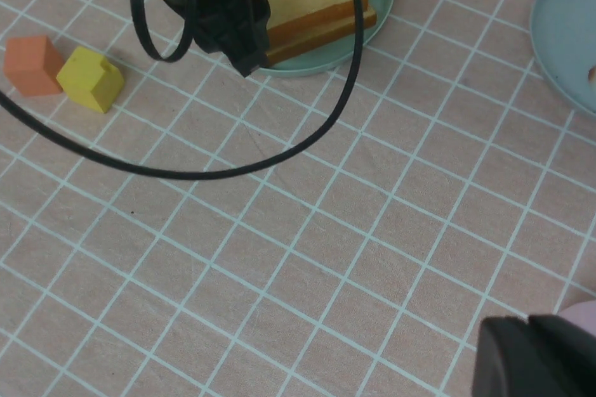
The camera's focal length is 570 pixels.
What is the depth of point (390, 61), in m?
0.510
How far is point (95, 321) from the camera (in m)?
0.436
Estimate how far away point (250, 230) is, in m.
0.458
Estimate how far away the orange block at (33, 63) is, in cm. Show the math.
Actual span ≈ 5.0 cm
Endpoints: (31, 36), (36, 96)
Span in pixels = √((36 - 31)² + (96 - 36)²) = 60 px
Distance from the camera = focal length · actual span / span in pixels = 570 · 5.0 / 60 = 47.5 cm
